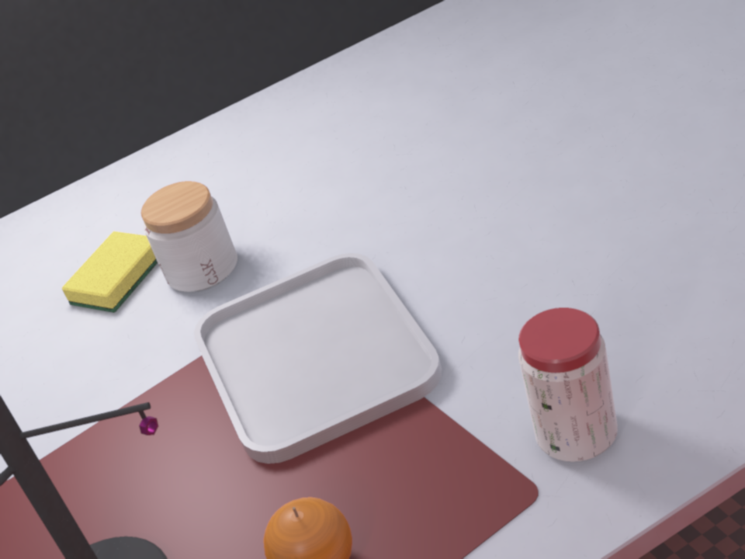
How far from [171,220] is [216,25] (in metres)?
0.402

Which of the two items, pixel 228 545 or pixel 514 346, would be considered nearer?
pixel 228 545

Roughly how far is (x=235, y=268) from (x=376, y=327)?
0.219 m

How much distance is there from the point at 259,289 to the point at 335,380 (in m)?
0.168

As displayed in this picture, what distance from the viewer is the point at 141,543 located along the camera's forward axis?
3.481 feet

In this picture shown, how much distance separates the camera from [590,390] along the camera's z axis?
3.232 feet

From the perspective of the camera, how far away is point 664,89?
1.443 metres

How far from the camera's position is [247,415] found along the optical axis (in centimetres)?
117.1

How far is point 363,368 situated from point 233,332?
16.5cm

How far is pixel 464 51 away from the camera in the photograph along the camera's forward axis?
162.0 centimetres

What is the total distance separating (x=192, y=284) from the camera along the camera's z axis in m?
1.335

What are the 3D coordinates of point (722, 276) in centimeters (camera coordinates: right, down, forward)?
(33.7, -0.3, 117.4)

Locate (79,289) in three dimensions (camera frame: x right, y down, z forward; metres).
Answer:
(-0.326, 0.012, 1.356)

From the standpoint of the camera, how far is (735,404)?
104.8cm

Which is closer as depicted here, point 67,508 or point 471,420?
point 67,508

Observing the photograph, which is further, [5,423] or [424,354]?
[424,354]

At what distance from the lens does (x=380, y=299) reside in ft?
4.130
